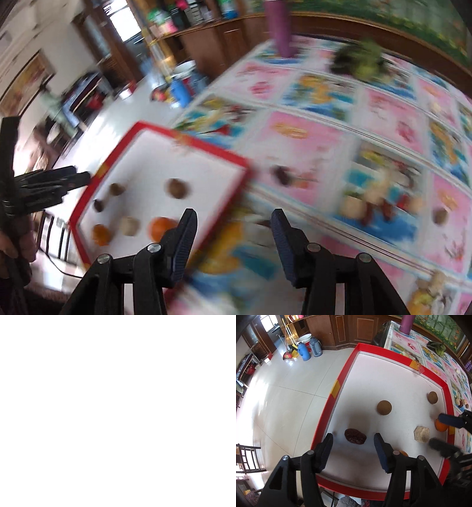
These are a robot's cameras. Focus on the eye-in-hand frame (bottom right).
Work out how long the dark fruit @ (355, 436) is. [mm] Around 30 millimeters.
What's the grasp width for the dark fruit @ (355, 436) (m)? Around 0.019 meters.
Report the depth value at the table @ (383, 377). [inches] Around 6.2 inches.
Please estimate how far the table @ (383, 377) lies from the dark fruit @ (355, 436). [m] Around 0.121 meters.
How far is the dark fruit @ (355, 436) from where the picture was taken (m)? Around 0.115 meters.
